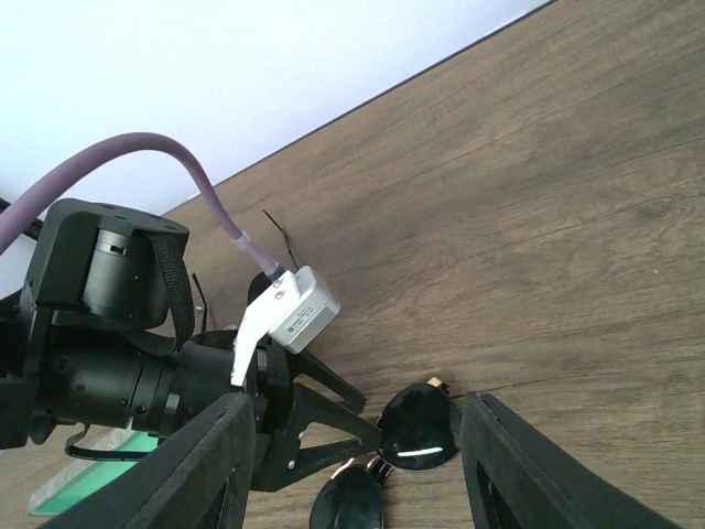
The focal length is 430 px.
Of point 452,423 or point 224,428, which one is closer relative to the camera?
point 224,428

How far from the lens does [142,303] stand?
22.9cm

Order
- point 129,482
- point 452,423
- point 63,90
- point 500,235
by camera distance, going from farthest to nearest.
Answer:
point 63,90 > point 500,235 > point 452,423 > point 129,482

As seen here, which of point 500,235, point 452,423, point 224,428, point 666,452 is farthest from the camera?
point 500,235

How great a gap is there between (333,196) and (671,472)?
1.273 ft

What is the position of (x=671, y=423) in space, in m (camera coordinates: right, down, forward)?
(0.173, 0.086, 0.229)

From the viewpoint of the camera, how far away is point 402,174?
45.7cm

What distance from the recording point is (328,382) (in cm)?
31.1

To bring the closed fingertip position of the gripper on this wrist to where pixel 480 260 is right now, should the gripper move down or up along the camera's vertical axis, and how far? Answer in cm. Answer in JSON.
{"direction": "up", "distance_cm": 3.7}

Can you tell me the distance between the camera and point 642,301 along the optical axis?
0.875ft

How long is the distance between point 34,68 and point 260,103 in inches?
11.74

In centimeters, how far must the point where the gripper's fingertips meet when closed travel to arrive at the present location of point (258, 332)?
16.3

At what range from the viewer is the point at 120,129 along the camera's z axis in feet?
2.122

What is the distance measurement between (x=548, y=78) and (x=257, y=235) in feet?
1.213

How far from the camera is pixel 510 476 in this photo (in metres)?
0.073

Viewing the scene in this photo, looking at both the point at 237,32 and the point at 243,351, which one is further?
the point at 237,32

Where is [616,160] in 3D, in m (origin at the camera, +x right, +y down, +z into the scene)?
(0.204, -0.080, 0.326)

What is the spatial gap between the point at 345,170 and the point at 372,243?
0.433ft

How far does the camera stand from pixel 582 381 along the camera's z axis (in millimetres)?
263

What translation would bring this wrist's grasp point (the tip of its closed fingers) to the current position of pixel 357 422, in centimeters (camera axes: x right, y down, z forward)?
(0.3, 6.7, 18.1)

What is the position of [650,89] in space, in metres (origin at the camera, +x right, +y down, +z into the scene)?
(0.240, -0.140, 0.340)

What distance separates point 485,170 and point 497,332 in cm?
16.1

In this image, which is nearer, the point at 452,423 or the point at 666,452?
the point at 666,452

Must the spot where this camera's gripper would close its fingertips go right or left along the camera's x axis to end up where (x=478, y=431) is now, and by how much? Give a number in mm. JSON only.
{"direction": "right", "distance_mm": 25}

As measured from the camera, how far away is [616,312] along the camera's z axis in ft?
0.893

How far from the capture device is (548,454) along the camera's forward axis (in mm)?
66

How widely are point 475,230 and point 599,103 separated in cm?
15.1
